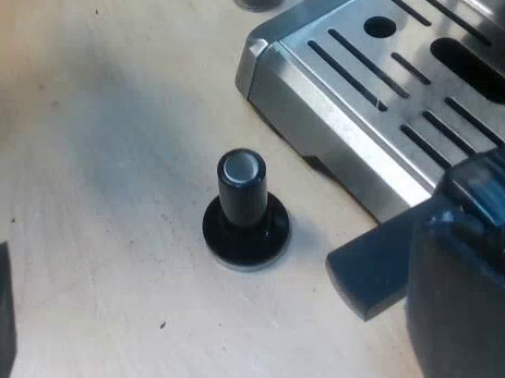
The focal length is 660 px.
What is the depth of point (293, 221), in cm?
38.9
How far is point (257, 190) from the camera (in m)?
0.334
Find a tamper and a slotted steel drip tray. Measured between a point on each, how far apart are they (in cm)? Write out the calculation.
Tamper: at (245, 209), depth ≈ 34.7 cm
Slotted steel drip tray: at (353, 61), depth ≈ 38.5 cm
Offset in the image plane ≈ 10.4 cm
Depth offset = 38.5 - 34.7 = 3.8 cm
Total distance = sqrt(offset in the image plane^2 + depth offset^2) = sqrt(10.4^2 + 3.8^2) = 11.1 cm
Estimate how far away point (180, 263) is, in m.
0.380
